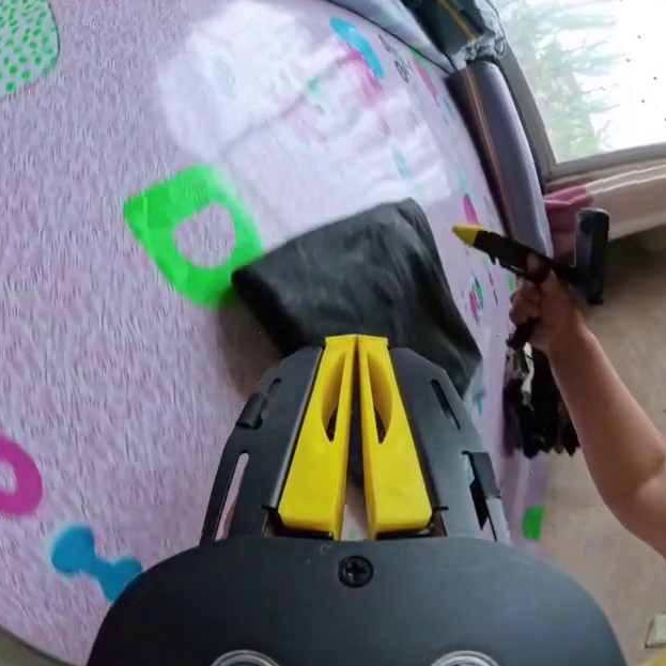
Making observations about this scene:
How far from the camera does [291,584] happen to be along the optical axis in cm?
4.3

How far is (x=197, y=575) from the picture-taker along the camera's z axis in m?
0.044

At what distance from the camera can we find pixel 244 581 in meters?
0.044

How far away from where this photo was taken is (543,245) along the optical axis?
40.99 inches

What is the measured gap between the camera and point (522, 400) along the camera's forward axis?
775 millimetres

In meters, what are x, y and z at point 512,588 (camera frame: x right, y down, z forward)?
(0.032, 0.047, 0.037)

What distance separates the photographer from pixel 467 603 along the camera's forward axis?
0.119 ft

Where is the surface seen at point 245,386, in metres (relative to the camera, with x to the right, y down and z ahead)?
(-0.059, 0.035, 0.197)

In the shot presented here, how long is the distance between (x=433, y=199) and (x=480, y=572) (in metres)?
0.597

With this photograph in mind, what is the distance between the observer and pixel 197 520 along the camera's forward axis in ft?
0.492

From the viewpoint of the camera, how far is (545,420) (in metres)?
0.692

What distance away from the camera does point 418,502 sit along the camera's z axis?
6.2 centimetres

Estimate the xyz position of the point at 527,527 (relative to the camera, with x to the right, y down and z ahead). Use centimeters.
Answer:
(69.4, 71.3, 81.3)

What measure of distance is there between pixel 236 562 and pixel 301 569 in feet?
0.043

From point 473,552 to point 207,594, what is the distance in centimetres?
5.1
